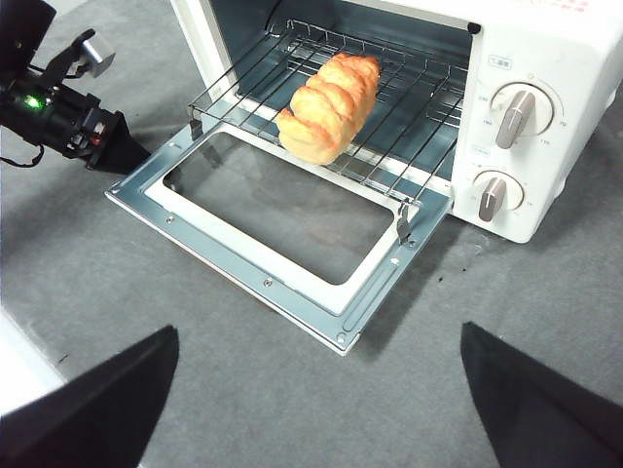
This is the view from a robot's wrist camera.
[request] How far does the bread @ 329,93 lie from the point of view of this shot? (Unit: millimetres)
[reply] Estimated at 349 millimetres.
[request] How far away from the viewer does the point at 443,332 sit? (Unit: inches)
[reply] The point at 443,332 sits about 13.8 inches away.
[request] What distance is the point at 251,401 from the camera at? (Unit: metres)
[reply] 0.340 metres, roughly.
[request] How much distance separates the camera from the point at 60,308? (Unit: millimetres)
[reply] 412 millimetres from the camera.
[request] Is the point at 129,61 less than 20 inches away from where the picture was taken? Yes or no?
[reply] No.
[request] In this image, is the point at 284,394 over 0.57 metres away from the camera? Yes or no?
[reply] No.
